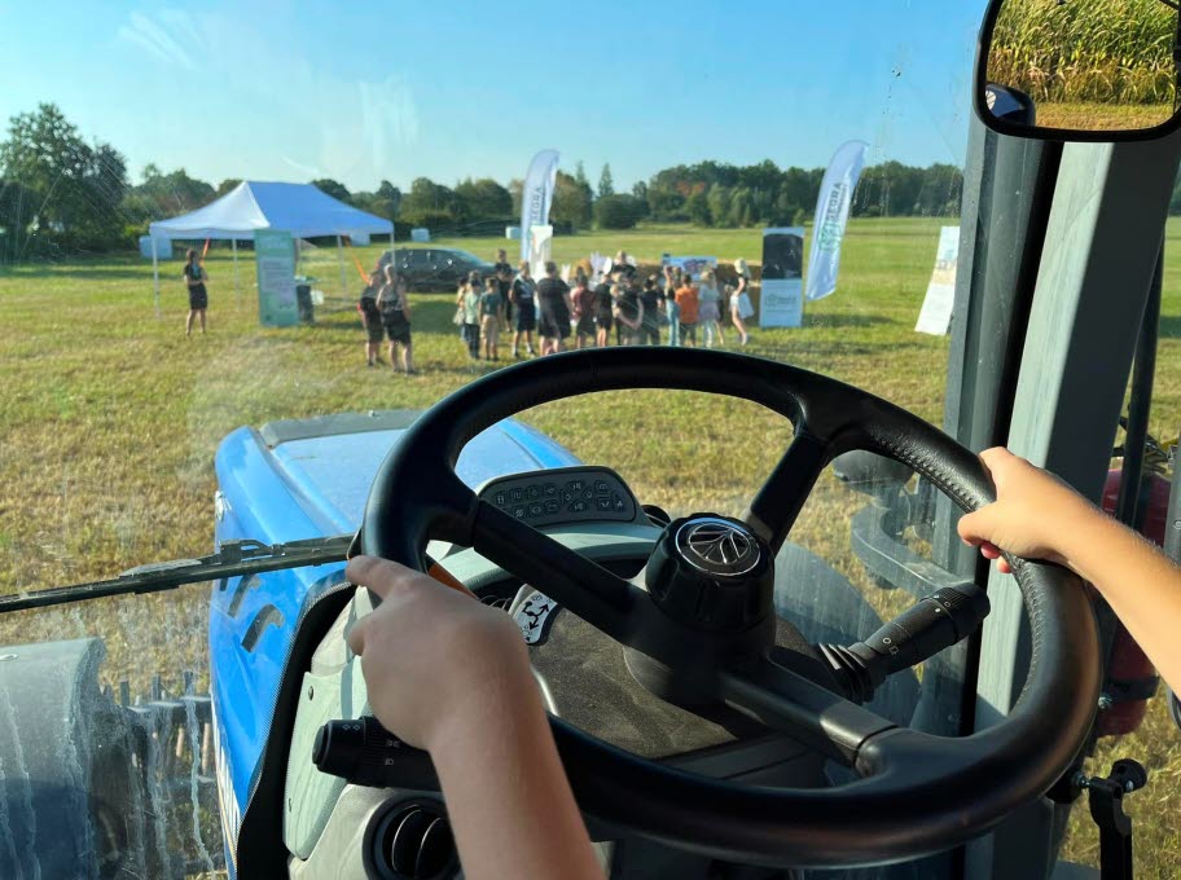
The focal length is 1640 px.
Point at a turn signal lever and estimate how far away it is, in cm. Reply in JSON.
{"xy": [908, 639], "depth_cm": 100.7}
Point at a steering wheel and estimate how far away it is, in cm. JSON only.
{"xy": [740, 637], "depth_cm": 93.0}
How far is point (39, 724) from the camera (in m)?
1.056
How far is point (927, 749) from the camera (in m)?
0.835
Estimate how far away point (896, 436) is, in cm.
106.2
